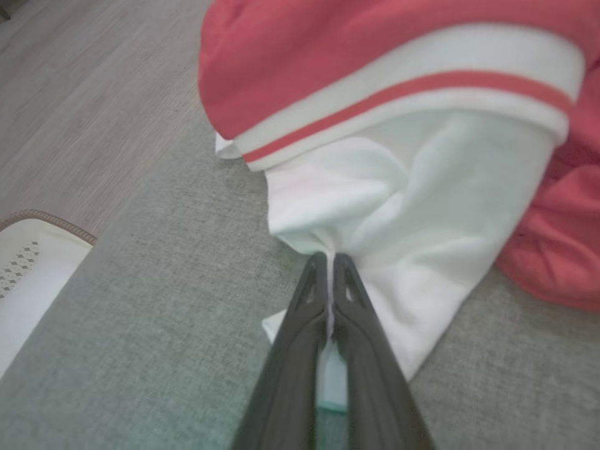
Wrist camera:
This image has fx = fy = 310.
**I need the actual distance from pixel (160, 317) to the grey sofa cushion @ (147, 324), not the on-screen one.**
about 0.006 meters

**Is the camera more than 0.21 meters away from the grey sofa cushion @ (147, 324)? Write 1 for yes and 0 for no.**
0

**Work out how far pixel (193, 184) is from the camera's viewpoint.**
about 0.138 meters

